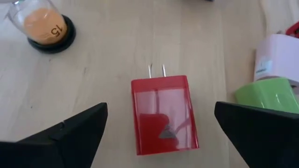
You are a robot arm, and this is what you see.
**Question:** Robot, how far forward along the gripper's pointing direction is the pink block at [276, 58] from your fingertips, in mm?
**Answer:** 35 mm

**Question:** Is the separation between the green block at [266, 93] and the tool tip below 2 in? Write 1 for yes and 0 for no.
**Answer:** 0

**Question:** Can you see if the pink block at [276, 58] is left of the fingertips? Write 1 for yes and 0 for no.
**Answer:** 0

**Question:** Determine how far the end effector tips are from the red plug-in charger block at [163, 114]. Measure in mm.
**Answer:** 5 mm

